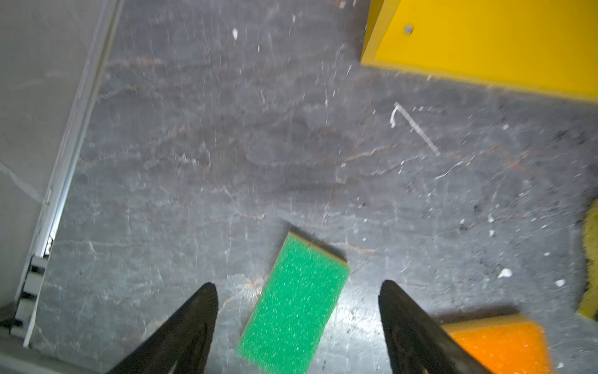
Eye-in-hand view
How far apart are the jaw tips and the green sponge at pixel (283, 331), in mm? 136 mm
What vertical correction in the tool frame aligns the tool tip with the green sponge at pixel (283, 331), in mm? 124 mm down
